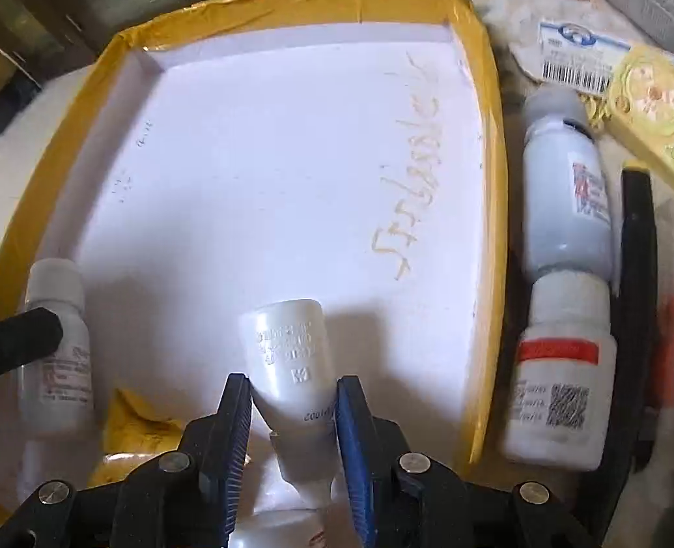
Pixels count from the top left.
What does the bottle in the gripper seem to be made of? White plastic
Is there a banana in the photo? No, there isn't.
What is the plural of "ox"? Oxen
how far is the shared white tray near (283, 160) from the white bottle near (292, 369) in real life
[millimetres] 105 millimetres
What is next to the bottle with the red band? A long black object lies to the right of the bottle with the red band.
